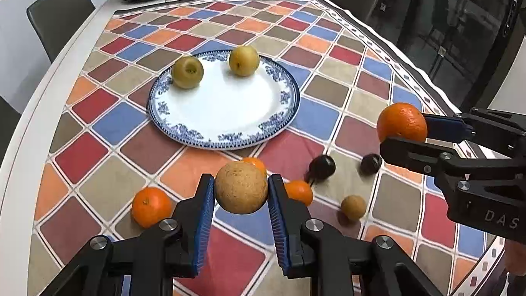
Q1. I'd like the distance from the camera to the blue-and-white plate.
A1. 32.2 cm

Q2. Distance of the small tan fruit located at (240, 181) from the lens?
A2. 10.8 cm

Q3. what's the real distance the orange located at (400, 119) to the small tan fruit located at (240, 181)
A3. 11.3 cm

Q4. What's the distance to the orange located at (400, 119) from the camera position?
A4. 13.2 cm

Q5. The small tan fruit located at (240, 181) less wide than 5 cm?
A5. Yes

